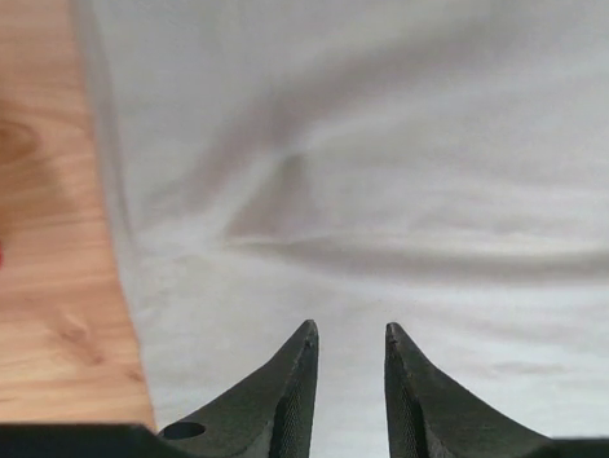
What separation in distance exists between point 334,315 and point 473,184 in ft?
0.284

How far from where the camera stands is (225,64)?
0.168 m

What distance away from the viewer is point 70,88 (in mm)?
171

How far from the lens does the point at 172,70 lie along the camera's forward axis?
168 millimetres

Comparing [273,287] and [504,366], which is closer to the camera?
[273,287]

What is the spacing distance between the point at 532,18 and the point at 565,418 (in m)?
0.244

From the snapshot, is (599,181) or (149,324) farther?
(149,324)

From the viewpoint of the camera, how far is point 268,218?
0.660ft

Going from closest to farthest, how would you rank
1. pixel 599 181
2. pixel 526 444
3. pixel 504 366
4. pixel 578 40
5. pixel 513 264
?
1. pixel 526 444
2. pixel 578 40
3. pixel 599 181
4. pixel 513 264
5. pixel 504 366

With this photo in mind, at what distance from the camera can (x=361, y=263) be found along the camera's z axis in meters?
0.215

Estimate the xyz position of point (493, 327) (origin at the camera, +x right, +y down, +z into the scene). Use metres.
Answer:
(0.094, 0.049, 0.242)

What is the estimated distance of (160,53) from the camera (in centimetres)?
16.6

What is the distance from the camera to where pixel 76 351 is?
0.239 m

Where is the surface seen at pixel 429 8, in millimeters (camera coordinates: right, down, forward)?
(39, -69, 159)

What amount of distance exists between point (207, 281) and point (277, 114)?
8.0 centimetres

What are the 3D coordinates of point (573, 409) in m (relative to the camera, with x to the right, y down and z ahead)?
(0.164, 0.110, 0.286)

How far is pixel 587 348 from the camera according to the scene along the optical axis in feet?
0.831

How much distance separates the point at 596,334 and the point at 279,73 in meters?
0.208

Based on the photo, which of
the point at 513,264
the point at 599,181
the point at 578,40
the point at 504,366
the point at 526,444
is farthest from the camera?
the point at 504,366

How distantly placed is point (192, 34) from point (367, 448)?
247 millimetres

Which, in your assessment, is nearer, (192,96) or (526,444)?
(526,444)

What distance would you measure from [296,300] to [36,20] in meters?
0.137

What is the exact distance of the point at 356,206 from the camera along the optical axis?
0.199 m
